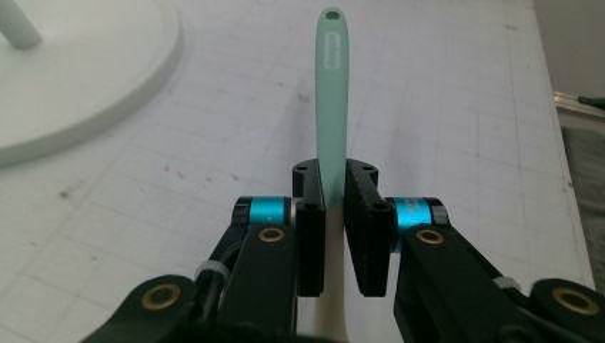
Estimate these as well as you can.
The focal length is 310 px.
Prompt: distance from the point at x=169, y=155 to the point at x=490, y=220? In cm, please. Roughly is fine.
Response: As the crow flies, the point at x=169, y=155 to the point at x=490, y=220 is 18 cm.

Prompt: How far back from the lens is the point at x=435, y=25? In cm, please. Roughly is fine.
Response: The camera is separated from the point at x=435, y=25 by 26 cm.

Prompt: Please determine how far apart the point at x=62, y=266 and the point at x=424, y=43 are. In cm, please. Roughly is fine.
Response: A string stretched from the point at x=62, y=266 to the point at x=424, y=43 would measure 27 cm.

